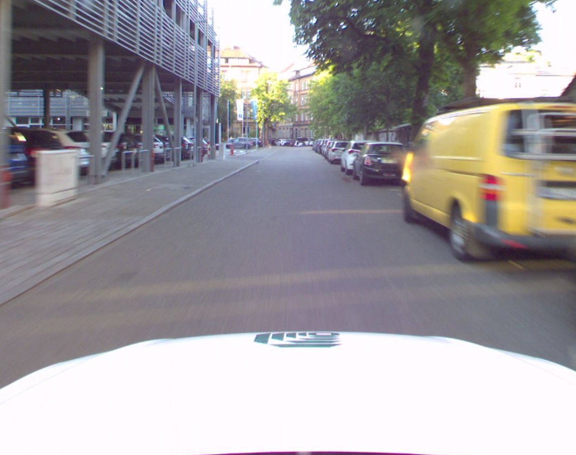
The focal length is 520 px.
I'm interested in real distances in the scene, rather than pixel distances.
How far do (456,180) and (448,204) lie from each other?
1.52 ft

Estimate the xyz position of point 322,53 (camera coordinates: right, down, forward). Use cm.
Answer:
(175, -840, 2449)

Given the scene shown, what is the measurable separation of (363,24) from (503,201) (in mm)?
19460

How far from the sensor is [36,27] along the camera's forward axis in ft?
48.3

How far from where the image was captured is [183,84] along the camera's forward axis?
2993 cm

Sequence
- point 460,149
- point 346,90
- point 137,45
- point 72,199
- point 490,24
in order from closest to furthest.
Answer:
point 460,149 < point 72,199 < point 490,24 < point 137,45 < point 346,90

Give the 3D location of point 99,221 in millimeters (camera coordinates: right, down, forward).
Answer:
(-3378, -143, 9504)

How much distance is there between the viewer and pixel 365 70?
91.1ft

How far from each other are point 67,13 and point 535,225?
38.0ft

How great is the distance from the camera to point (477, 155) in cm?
604

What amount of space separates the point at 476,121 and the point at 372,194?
7.58 metres

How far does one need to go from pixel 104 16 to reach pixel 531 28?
16105 millimetres

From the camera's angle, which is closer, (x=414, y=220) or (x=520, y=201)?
(x=520, y=201)

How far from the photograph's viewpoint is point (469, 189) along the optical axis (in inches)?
245

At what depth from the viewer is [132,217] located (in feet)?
33.0

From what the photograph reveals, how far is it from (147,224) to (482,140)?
6079 millimetres

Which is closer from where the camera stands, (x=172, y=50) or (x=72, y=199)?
(x=72, y=199)

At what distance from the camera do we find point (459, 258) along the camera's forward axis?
6.75 meters

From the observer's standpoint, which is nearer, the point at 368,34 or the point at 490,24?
the point at 490,24

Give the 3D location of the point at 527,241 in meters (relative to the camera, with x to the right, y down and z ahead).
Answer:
(2.62, 0.12, 5.80)

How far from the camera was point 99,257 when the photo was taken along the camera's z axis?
7026 mm

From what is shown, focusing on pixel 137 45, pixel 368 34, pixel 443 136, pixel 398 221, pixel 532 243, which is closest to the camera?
pixel 532 243

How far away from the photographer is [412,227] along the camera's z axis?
8938 mm
